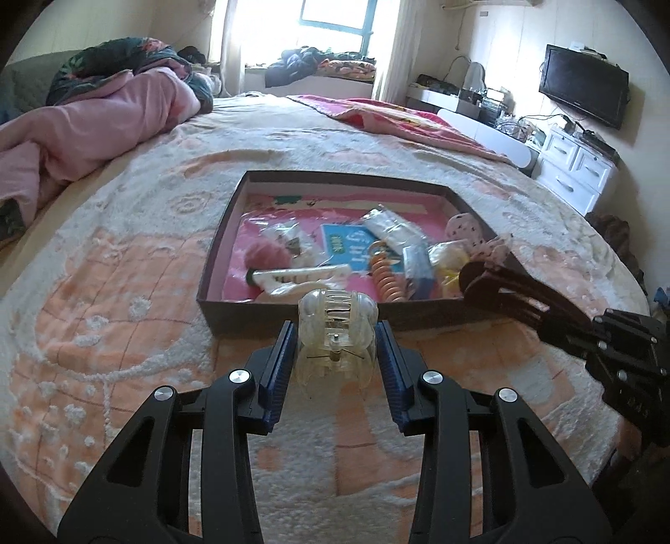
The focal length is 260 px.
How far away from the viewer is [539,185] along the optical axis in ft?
2.518

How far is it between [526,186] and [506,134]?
1224mm

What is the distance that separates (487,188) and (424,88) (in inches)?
99.36

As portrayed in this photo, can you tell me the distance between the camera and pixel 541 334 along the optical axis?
0.122m

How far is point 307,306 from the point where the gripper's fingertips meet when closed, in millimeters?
27

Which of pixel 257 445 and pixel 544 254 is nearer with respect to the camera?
pixel 257 445

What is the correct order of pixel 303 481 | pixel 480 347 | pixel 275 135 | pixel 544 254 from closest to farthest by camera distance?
pixel 303 481 → pixel 480 347 → pixel 544 254 → pixel 275 135

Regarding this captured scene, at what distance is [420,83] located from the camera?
2309 mm

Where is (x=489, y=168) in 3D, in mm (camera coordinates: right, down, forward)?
(511, -326, 696)

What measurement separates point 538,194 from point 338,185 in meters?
0.739

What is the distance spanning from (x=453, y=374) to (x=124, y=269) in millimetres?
315

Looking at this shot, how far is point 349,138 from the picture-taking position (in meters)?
0.602

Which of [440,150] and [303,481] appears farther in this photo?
[440,150]

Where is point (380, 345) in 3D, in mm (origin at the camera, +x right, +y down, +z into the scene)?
(19, 32, 102)

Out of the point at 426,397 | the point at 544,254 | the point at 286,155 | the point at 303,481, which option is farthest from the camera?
the point at 286,155

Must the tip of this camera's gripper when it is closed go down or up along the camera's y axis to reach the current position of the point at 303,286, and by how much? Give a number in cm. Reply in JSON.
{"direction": "up", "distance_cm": 2.2}

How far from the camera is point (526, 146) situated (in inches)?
49.78

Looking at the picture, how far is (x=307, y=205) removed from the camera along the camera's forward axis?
322 millimetres

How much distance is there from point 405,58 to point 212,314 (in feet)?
10.132

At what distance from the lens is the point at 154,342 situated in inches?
5.96

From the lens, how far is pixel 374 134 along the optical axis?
66.1 centimetres

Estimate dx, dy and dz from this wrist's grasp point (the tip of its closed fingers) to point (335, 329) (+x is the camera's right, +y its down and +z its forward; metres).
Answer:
(0.001, -0.009, -0.028)

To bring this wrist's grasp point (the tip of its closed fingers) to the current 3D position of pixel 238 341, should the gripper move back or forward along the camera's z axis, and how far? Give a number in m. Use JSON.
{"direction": "forward", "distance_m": 0.039}

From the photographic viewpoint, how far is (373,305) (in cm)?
11.7

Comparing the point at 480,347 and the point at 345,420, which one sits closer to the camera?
the point at 345,420

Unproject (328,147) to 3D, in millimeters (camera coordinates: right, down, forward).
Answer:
(-13, -260, 524)

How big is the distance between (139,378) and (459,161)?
0.790 m
